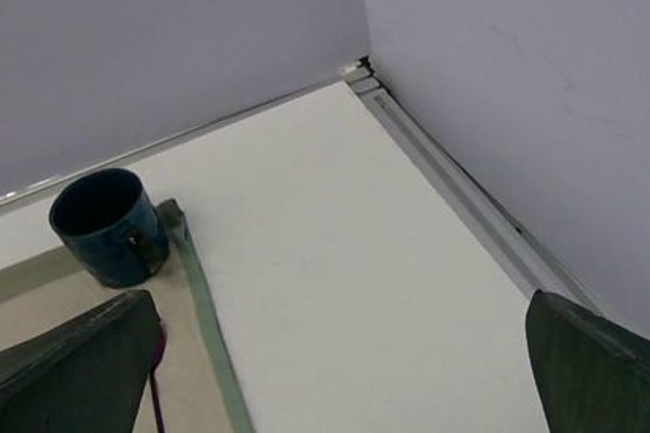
> Is the mug too wide to grasp if the fingers open to 2 in?
[A] No
[B] Yes
[B]
> Is it left or right that the mug needs to move in order to be horizontally centred in the image?
[A] left
[B] right
[B]
